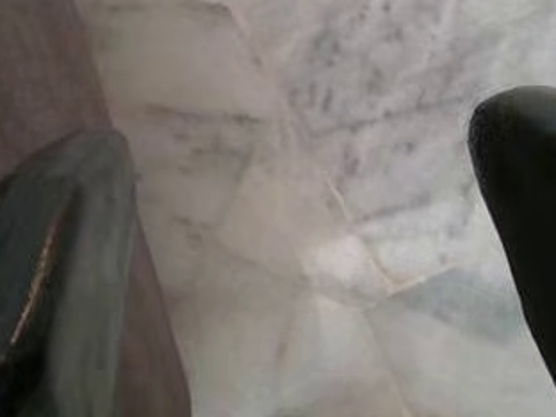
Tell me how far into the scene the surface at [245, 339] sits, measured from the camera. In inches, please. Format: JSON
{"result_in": 26.9}
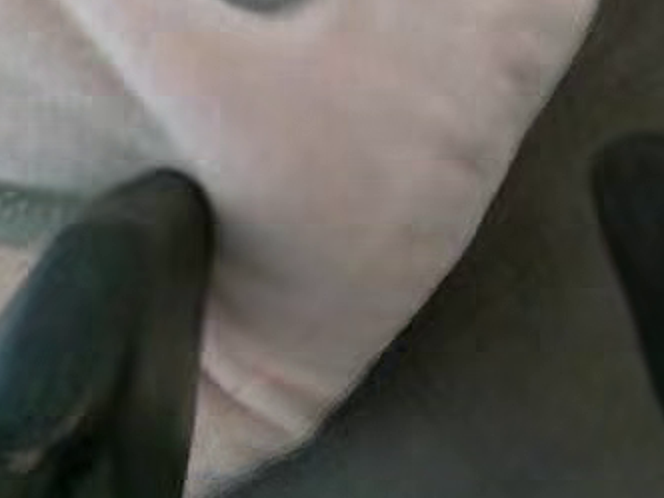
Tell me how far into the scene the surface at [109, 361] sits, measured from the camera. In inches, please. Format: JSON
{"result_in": 2.5}
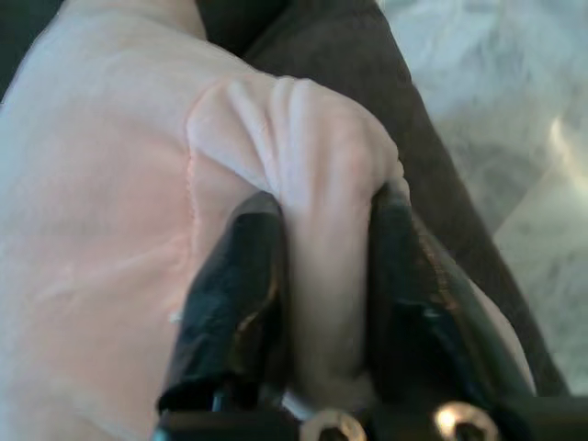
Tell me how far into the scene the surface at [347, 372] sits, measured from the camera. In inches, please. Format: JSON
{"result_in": 2.6}
